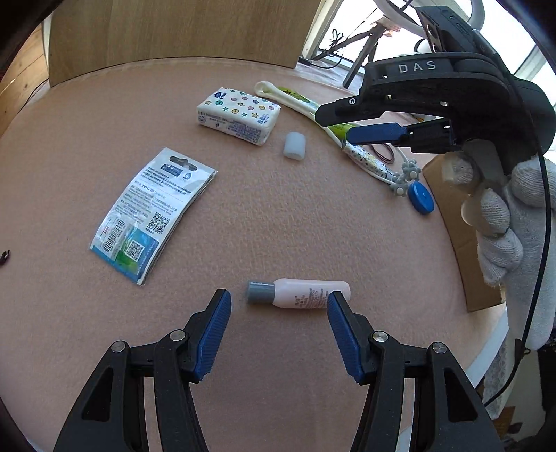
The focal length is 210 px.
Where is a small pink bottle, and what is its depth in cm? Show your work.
Pixel: (298, 293)
Opposite edges: (298, 309), (299, 279)
Size in the image = sqrt((299 - 298)^2 + (309 - 279)^2) = 30 px
Real size: about 2.0 cm
Distance = focal length * real size / size in the image = 210 * 2.0 / 30 = 14.0 cm
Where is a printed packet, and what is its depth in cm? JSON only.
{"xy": [153, 212], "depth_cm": 13.4}
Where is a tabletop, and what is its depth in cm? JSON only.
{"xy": [243, 222], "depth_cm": 16.1}
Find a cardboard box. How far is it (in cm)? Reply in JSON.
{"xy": [462, 243], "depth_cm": 22.7}
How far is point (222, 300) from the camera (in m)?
0.103
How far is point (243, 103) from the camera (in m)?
0.180
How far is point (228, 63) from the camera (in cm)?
27.3
